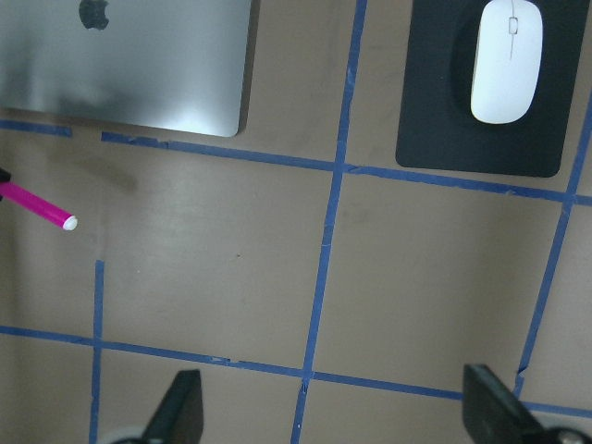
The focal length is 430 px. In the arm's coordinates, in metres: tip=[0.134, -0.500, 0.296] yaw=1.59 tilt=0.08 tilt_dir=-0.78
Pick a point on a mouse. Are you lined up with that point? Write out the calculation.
Mouse: pixel (509, 51)
Going straight down, the gripper lands at: (325, 234)
Gap right in the picture ≈ 0.169 m
Gap up in the picture ≈ 0.175 m
Picture right, in the arm's axes = (cos(yaw), sin(yaw)) = (cos(1.59), sin(1.59)) = (-0.019, 1.000)
Picture up, in the arm's axes = (-sin(yaw), cos(yaw)) = (-1.000, -0.019)
Move = gap right × picture right + gap up × picture up = 0.169 × (-0.019, 1.000) + 0.175 × (-1.000, -0.019) = (-0.178, 0.166) m
New position = tip + move = (0.134, -0.500) + (-0.178, 0.166) = (-0.044, -0.334) m
Length of the move = √((-0.178)² + 0.166²) = 0.243 m
Lined up (within 0.02 m)? 0.243 ≥ 0.02, so no
